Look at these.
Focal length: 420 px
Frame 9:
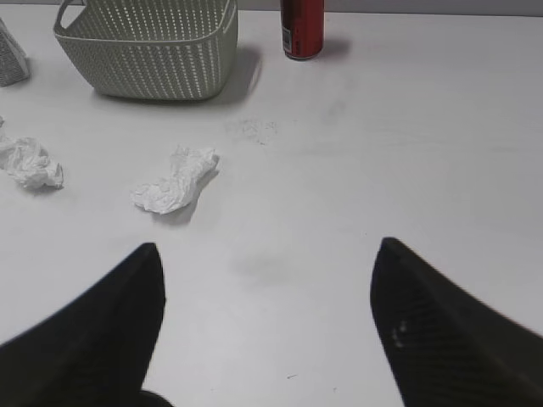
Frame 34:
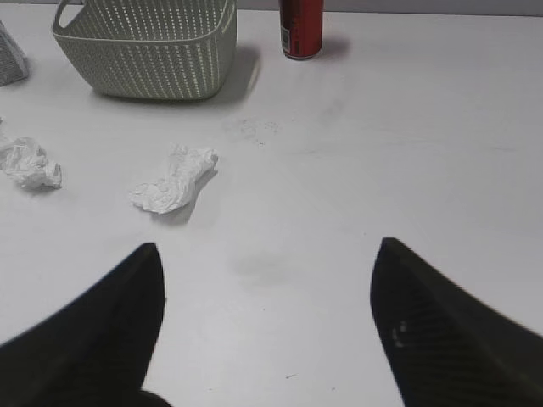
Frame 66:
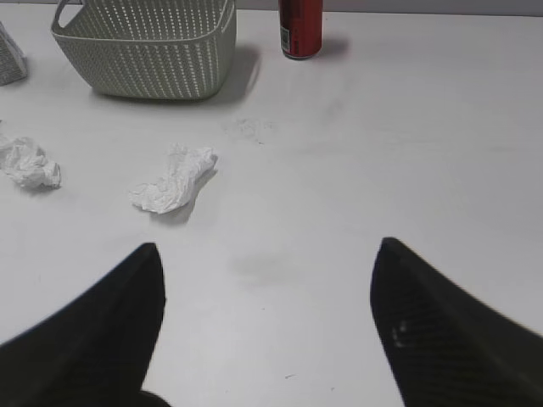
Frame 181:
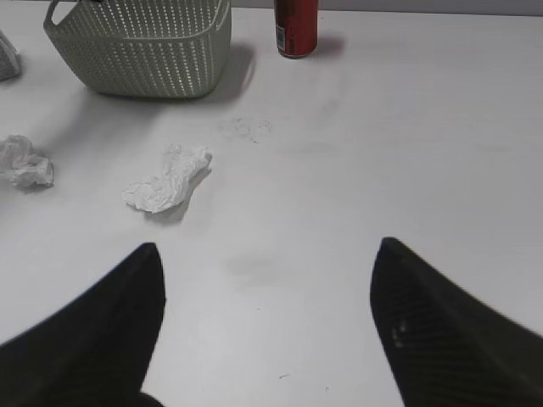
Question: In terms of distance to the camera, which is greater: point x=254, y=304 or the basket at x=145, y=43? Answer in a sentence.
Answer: Seen from the camera, of point x=254, y=304 and the basket at x=145, y=43 the further one is the basket at x=145, y=43.

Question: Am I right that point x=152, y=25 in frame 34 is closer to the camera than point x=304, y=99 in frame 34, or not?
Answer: No.

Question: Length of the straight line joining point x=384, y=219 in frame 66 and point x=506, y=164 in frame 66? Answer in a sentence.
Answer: Between point x=384, y=219 in frame 66 and point x=506, y=164 in frame 66, the distance is 142mm.

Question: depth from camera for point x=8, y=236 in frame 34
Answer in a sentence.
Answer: The range from the camera to point x=8, y=236 in frame 34 is 401mm.

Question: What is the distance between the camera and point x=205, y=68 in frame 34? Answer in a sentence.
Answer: In camera coordinates, point x=205, y=68 in frame 34 has a depth of 470mm.

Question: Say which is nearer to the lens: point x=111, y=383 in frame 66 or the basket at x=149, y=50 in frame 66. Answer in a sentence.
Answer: In the depth comparison of point x=111, y=383 in frame 66 and the basket at x=149, y=50 in frame 66, the closer one is point x=111, y=383 in frame 66.

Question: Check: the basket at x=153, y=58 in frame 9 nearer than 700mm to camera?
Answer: Yes.

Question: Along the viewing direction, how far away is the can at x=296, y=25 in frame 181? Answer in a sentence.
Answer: The camera sees the can at x=296, y=25 in frame 181 at a depth of 520mm.

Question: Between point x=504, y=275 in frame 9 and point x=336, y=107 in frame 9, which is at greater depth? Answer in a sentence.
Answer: Of point x=504, y=275 in frame 9 and point x=336, y=107 in frame 9, the more distant from the viewpoint is point x=336, y=107 in frame 9.

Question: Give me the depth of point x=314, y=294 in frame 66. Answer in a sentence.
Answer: Point x=314, y=294 in frame 66 appears at a camera distance of 338mm.

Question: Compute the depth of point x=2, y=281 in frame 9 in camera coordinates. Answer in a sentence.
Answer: Point x=2, y=281 in frame 9 has a depth from the camera of 370mm.

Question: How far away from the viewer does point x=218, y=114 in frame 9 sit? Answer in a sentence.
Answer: Point x=218, y=114 in frame 9 has a depth from the camera of 497mm.

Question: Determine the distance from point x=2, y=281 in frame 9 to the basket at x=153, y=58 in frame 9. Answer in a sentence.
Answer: The vector from point x=2, y=281 in frame 9 to the basket at x=153, y=58 in frame 9 has a length of 263mm.

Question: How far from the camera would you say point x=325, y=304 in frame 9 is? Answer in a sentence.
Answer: The distance between the lens and point x=325, y=304 in frame 9 is 333mm.

